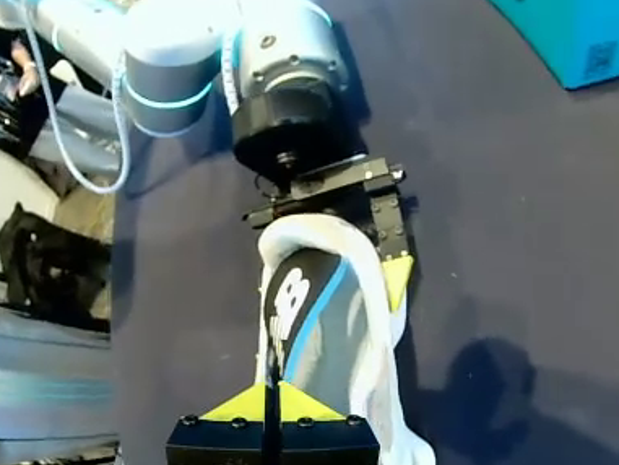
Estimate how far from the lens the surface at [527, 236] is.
about 9.3 inches

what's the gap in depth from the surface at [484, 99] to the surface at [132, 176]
about 9.3 inches

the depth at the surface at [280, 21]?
about 10.3 inches

